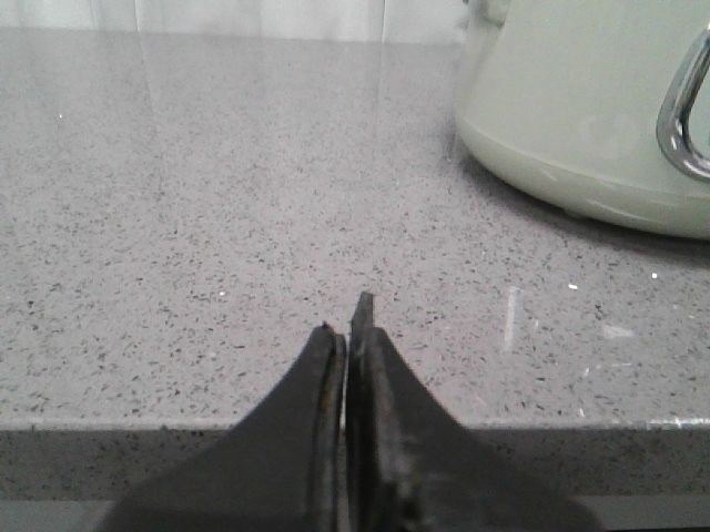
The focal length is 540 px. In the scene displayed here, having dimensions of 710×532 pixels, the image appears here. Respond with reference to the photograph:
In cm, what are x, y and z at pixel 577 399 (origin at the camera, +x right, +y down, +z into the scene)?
(7.8, 5.6, 19.2)

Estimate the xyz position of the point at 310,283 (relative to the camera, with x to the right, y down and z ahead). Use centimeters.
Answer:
(-2.1, 1.9, 24.6)

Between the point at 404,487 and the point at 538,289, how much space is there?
203 millimetres

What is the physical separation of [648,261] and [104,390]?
251 mm

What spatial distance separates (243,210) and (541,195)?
0.165 metres

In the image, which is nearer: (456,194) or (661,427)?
(661,427)

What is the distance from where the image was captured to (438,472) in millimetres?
64

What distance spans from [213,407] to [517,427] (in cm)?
10.1

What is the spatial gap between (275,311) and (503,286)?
10.4cm

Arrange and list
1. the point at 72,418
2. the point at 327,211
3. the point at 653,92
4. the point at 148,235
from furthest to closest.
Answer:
the point at 327,211 → the point at 148,235 → the point at 653,92 → the point at 72,418

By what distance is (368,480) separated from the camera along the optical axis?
7.9cm

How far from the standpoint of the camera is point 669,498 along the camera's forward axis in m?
0.193

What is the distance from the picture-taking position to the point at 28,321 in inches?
8.50

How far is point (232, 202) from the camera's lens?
31.3 centimetres

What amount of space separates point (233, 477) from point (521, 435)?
0.470 feet

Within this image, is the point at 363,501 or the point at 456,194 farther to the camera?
the point at 456,194

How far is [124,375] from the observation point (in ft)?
0.634

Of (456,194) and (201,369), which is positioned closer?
(201,369)

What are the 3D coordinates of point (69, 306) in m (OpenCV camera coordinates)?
(-0.118, 0.027, 0.225)

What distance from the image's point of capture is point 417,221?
0.302 m

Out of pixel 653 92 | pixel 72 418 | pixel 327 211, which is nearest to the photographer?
pixel 72 418

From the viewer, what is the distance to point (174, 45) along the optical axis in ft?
2.179

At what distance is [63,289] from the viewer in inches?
9.24
